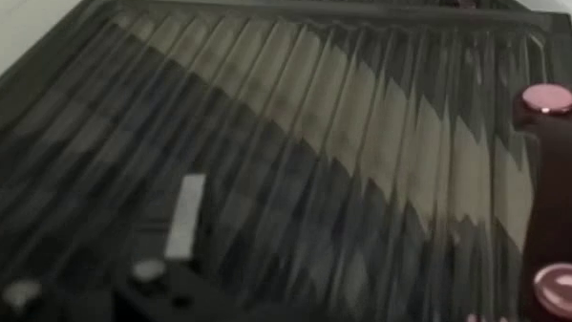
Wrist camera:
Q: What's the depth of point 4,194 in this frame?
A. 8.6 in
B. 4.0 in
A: A
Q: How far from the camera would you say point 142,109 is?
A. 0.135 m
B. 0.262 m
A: B
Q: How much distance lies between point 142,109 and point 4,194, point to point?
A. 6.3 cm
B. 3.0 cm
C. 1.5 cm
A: A
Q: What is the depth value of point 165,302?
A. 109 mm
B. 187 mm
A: A
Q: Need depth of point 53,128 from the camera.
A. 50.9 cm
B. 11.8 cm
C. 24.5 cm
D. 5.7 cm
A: C
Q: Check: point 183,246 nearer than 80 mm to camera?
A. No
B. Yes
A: A
